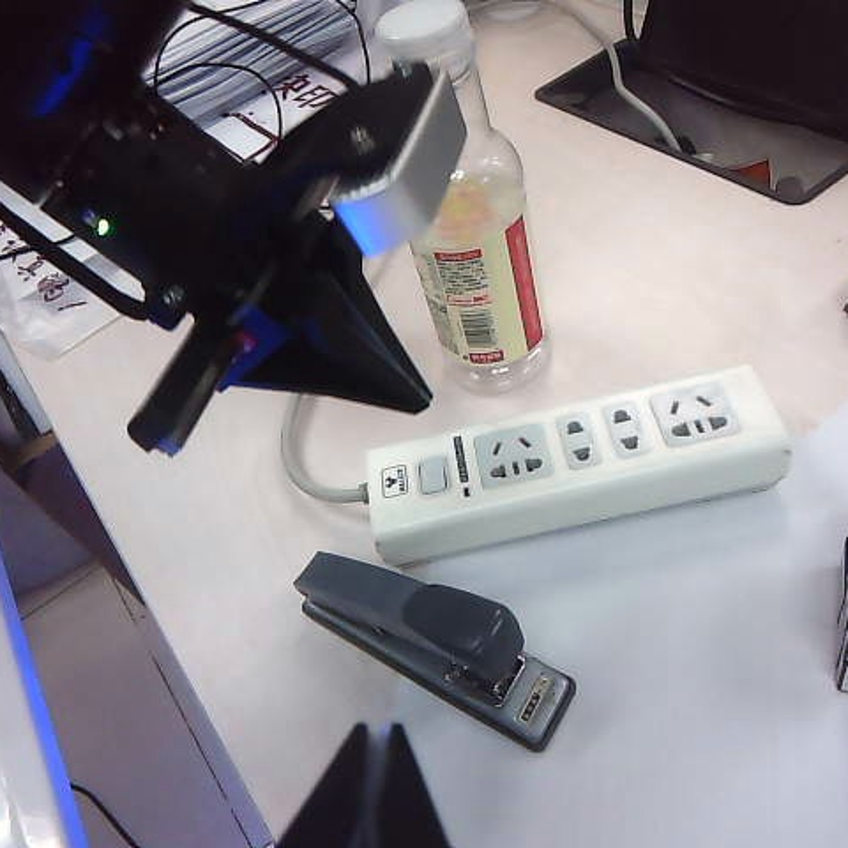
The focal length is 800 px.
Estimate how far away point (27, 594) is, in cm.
134.5
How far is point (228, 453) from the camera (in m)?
0.478
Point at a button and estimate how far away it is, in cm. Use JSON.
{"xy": [431, 469], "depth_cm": 39.0}
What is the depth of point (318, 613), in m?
0.383
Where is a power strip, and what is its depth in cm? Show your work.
Location: (702, 437)
Edges: (370, 511), (782, 420)
Span in pixels = sqrt((782 - 370)^2 + (511 - 420)^2) = 422 px
Physical span: about 19.5 cm
Distance from the camera = focal length * physical span / span in pixels = 800 * 19.5 / 422 = 37.0 cm
